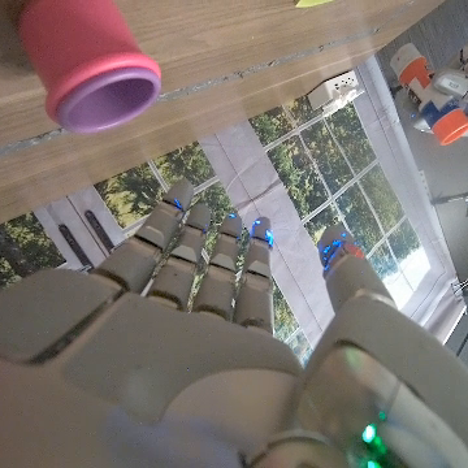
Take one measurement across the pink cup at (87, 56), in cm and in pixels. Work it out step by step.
True size: about 5.3 cm
Edges: (38, 75), (133, 40)
Size in pixels = sqrt((133 - 38)^2 + (75 - 40)^2) = 101 px
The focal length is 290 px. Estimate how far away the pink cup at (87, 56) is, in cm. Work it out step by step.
Distance from the camera = focal length * true size / size in pixels = 290 * 5.3 / 101 = 15.2 cm
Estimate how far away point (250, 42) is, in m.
0.327
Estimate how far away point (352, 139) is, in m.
0.891
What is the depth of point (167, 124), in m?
0.430
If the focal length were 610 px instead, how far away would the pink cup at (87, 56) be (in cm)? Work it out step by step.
Distance from the camera = focal length * true size / size in pixels = 610 * 5.3 / 101 = 32.0 cm
